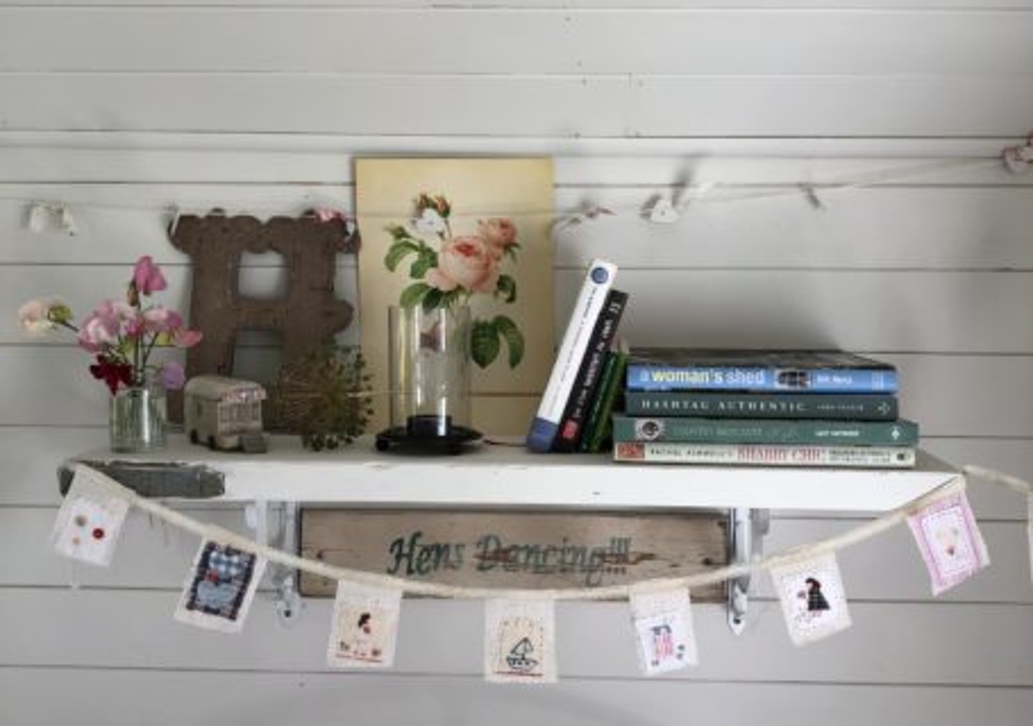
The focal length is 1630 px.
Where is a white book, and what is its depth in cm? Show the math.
Pixel: (570, 355)
Endpoints: (536, 450), (605, 262)
Size in the image = √((605 - 536)² + (450 - 262)²) = 200 px
Real size ≈ 18.4 cm
Depth = focal length × real size / size in the image = 1630 × 18.4 / 200 = 150.0 cm
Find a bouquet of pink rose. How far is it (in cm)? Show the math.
Pixel: (121, 330)
Endpoints: (19, 314), (196, 343)
Size in the image = √((196 - 19)² + (343 - 314)²) = 179 px
Real size ≈ 17.0 cm
Depth = focal length × real size / size in the image = 1630 × 17.0 / 179 = 154.8 cm
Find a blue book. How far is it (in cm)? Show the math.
Pixel: (757, 370)
Endpoints: (627, 366), (895, 375)
Size in the image = √((895 - 627)² + (375 - 366)²) = 268 px
Real size ≈ 24.1 cm
Depth = focal length × real size / size in the image = 1630 × 24.1 / 268 = 146.6 cm
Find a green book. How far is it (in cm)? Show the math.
Pixel: (763, 432)
Endpoints: (614, 427), (916, 434)
Size in the image = √((916 - 614)² + (434 - 427)²) = 302 px
Real size ≈ 27.0 cm
Depth = focal length × real size / size in the image = 1630 × 27.0 / 302 = 145.7 cm
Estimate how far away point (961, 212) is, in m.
1.628
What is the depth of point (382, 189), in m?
1.631
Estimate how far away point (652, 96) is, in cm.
161.4
